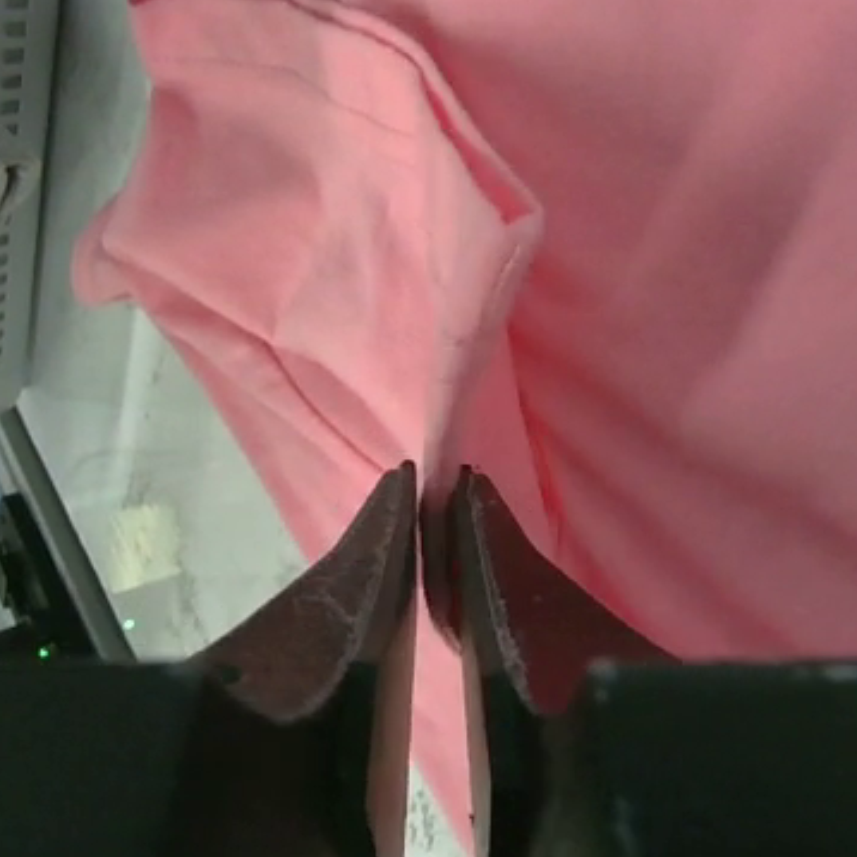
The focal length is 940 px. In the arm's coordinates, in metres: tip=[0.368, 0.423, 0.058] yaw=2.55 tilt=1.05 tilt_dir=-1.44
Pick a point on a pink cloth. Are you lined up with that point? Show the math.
Pink cloth: pixel (836, 264)
Spot straight below the gripper: (591, 451)
Gap right in the picture ≈ 0.045 m
Gap up in the picture ≈ 0.036 m
Picture right, in the arm's axes = (cos(yaw), sin(yaw)) = (cos(2.55), sin(2.55)) = (-0.830, 0.558)
Picture up, in the arm's axes = (-sin(yaw), cos(yaw)) = (-0.558, -0.830)
Move = gap right × picture right + gap up × picture up = 0.045 × (-0.830, 0.558) + 0.036 × (-0.558, -0.830) = (-0.057, -0.005) m
New position = tip + move = (0.368, 0.423) + (-0.057, -0.005) = (0.311, 0.418) m
Distance to move = √((-0.057)² + (-0.005)²) = 0.057 m
Lined up (within 0.02 m)? 0.057 ≥ 0.02, so no
